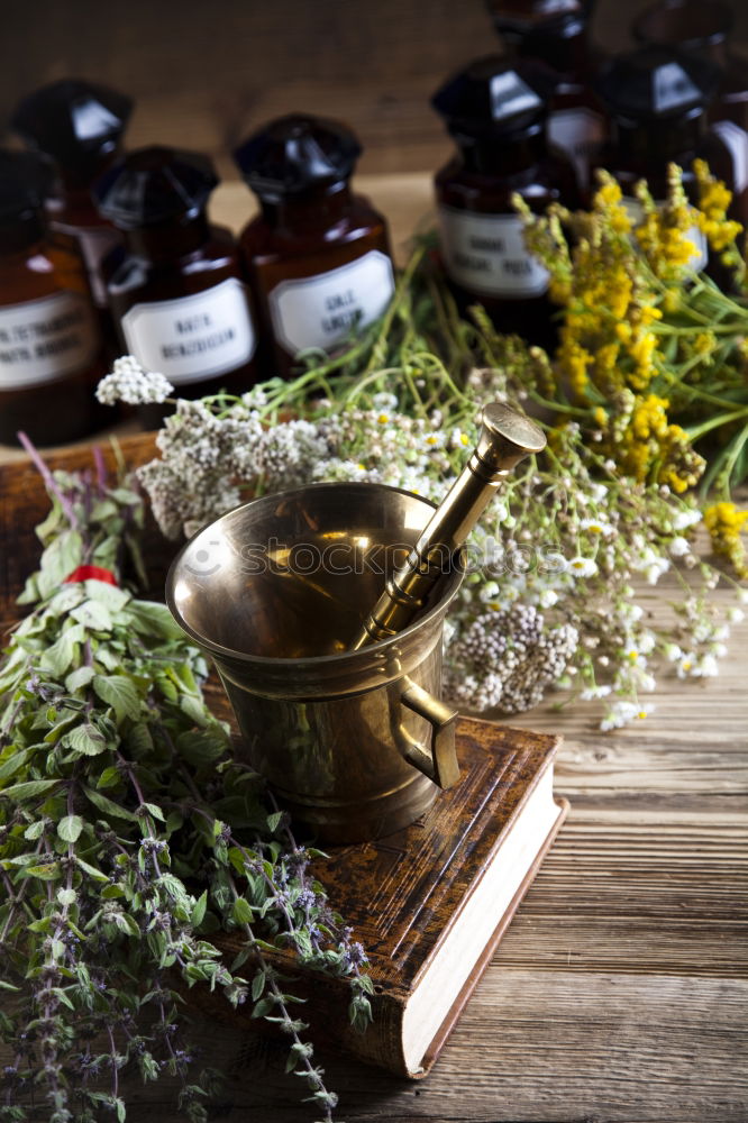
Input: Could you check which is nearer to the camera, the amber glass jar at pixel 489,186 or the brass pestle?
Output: the brass pestle
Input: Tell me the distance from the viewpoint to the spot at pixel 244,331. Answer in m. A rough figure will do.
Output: 0.89m
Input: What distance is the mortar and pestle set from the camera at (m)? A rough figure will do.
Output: 0.65m
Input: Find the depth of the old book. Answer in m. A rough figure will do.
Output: 0.60m
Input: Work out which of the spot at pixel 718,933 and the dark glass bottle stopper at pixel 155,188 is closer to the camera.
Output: the spot at pixel 718,933
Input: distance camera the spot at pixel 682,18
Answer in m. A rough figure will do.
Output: 1.00m
